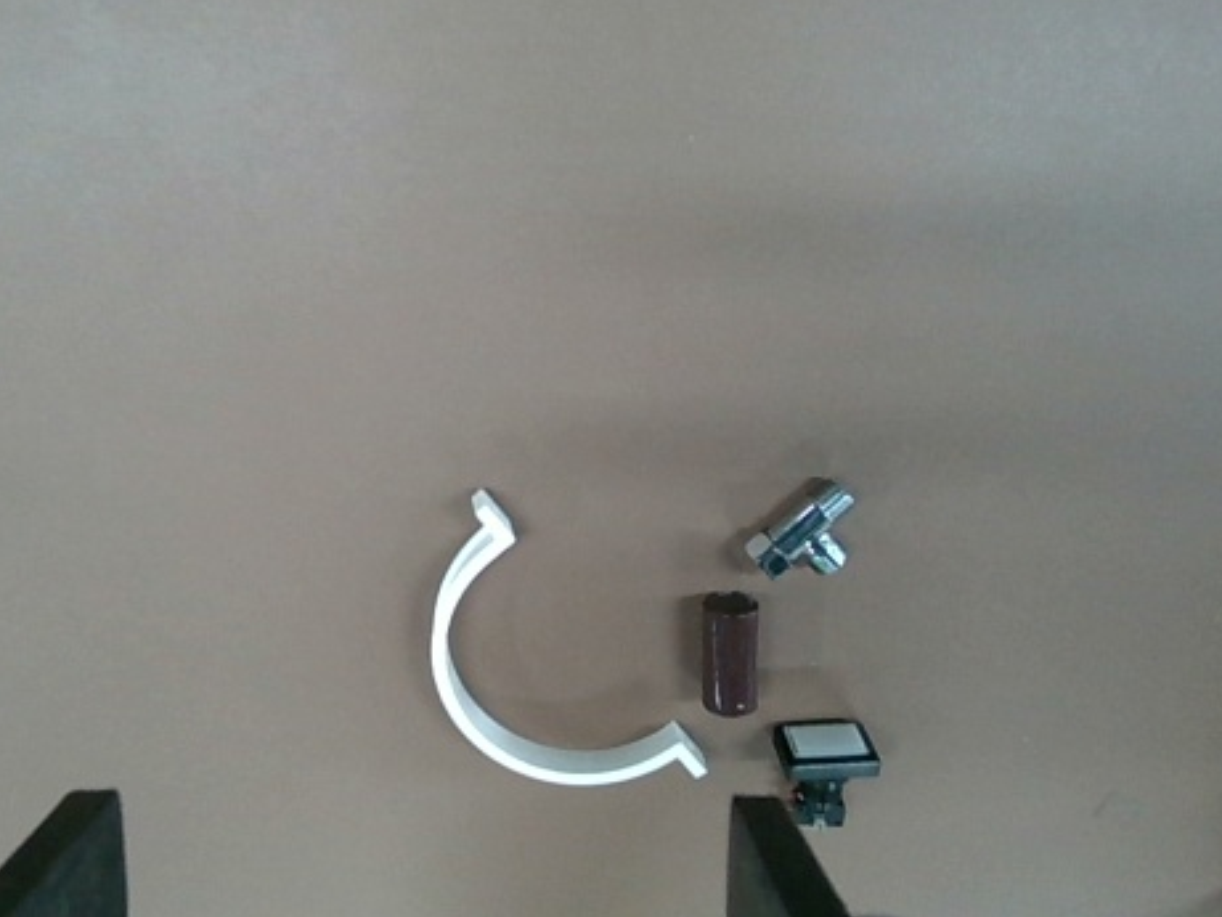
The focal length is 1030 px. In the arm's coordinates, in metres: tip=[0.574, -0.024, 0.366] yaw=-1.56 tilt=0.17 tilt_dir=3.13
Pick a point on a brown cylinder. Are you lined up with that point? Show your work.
Brown cylinder: at (727, 613)
Spot straight below the gripper: (471, 402)
Offset right in the picture ≈ 0.130 m
Offset up in the picture ≈ -0.110 m
Picture right, in the arm's axes = (cos(yaw), sin(yaw)) = (cos(-1.56), sin(-1.56)) = (0.011, -1.000)
Picture up, in the arm's axes = (-sin(yaw), cos(yaw)) = (1.000, 0.011)
Move = offset right × picture right + offset up × picture up = 0.130 × (0.011, -1.000) + (-0.110) × (1.000, 0.011) = (-0.109, -0.131) m
New position = tip + move = (0.574, -0.024) + (-0.109, -0.131) = (0.465, -0.155) m
Length of the move = √((-0.109)² + (-0.131)²) = 0.170 m
Lined up (within 0.02 m)? 0.170 ≥ 0.02, so no
